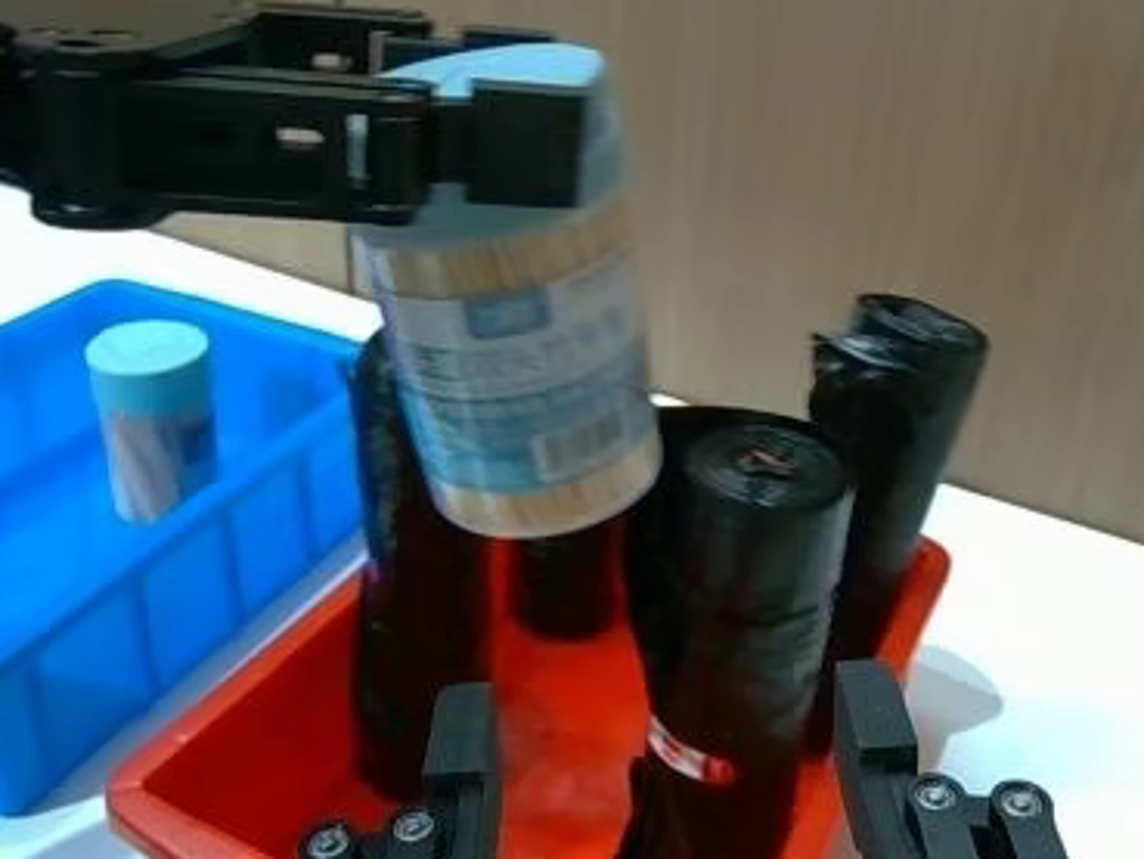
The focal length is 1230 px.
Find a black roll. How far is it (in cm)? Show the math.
Location: (420, 627)
Edge pixels: (365, 567), (480, 566)
Apparent size = sqrt((480 - 365)^2 + (567 - 566)^2) = 115 px
Actual size ≈ 3.5 cm
Distance from the camera = focal length * actual size / apparent size = 1230 * 3.5 / 115 = 37.4 cm
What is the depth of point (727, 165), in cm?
61.6
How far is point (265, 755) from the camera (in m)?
0.37
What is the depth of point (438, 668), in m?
0.39
